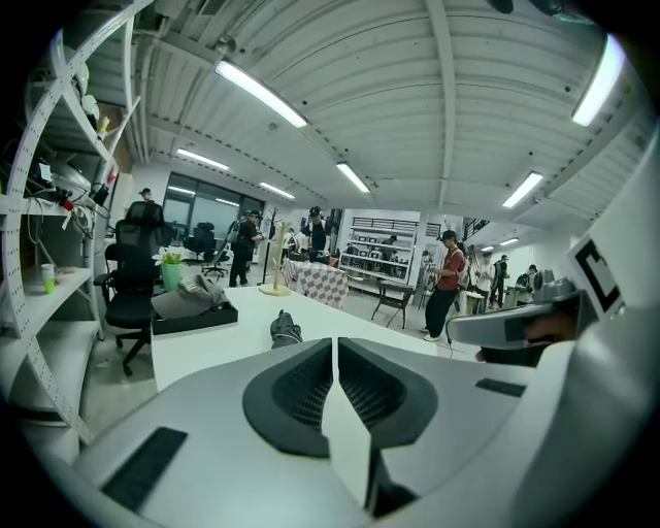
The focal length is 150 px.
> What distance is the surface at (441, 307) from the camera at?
Roughly 202.5cm
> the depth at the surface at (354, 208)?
Roughly 492.0cm
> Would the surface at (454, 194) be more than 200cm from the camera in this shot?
Yes
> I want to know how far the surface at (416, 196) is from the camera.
Roughly 370.1cm
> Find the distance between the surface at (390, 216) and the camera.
Roughly 464.4cm
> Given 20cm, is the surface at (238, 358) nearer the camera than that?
No
